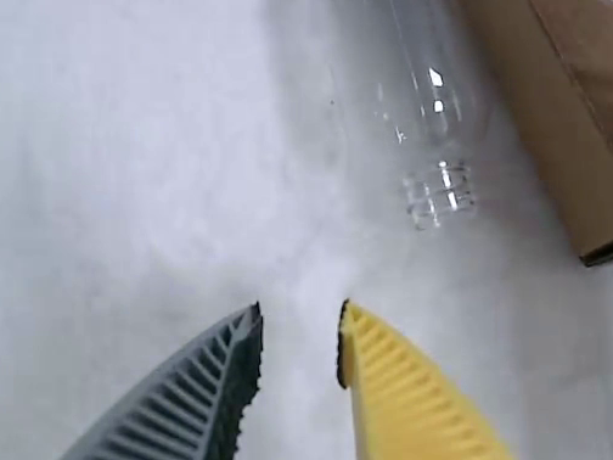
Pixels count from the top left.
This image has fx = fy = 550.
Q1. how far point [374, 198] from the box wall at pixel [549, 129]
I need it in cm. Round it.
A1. 6

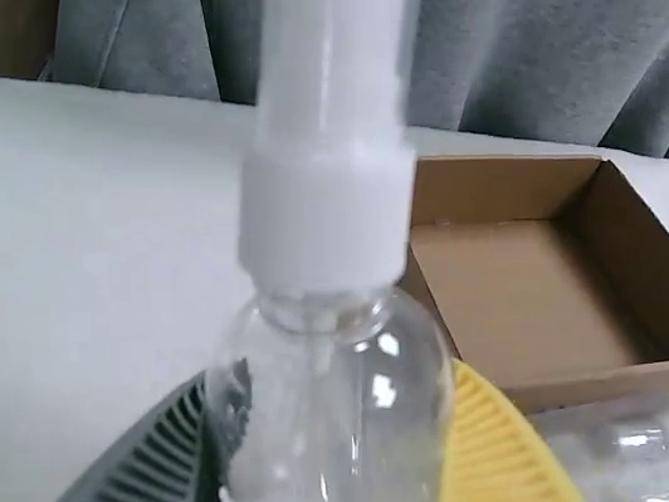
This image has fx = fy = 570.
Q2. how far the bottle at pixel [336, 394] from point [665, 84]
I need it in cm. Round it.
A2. 45

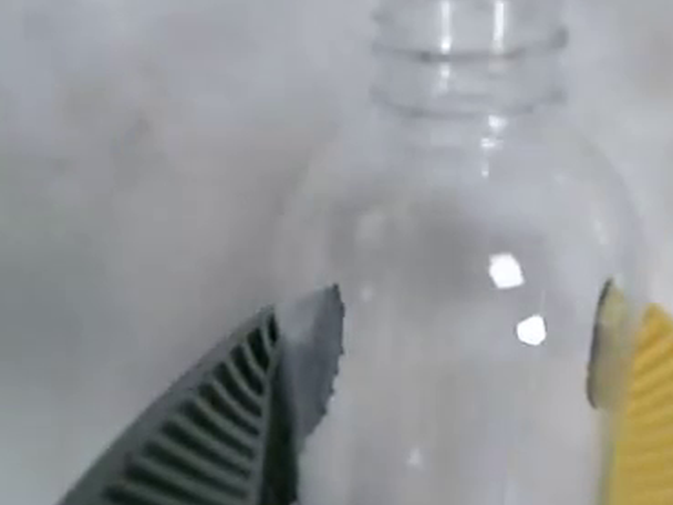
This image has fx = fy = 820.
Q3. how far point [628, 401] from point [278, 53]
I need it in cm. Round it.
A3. 8

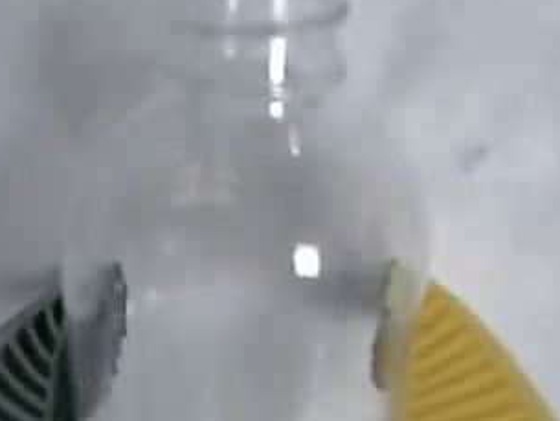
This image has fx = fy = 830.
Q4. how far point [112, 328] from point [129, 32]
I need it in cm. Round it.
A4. 5

